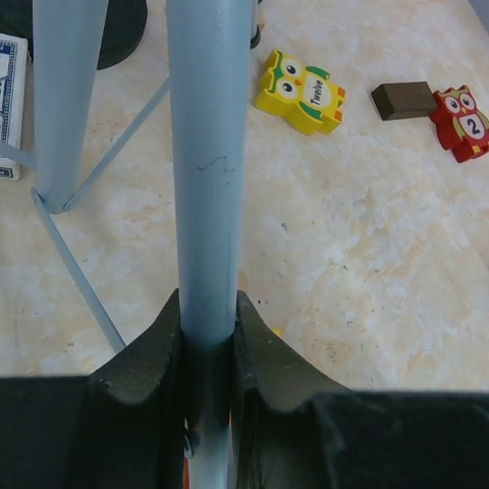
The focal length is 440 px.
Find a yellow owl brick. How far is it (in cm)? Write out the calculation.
Position in the image: (301, 97)
Opposite edges: (261, 79), (342, 113)
Span in pixels = √((342 − 261)² + (113 − 79)²) = 88 px
True span ≈ 7.0 cm
Distance = focal length × true span / span in pixels = 440 × 7.0 / 88 = 35.0 cm
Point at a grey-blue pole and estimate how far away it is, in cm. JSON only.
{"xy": [72, 38], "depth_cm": 11.9}
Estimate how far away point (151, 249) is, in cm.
27.9
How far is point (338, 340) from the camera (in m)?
0.306
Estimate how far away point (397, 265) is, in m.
0.346
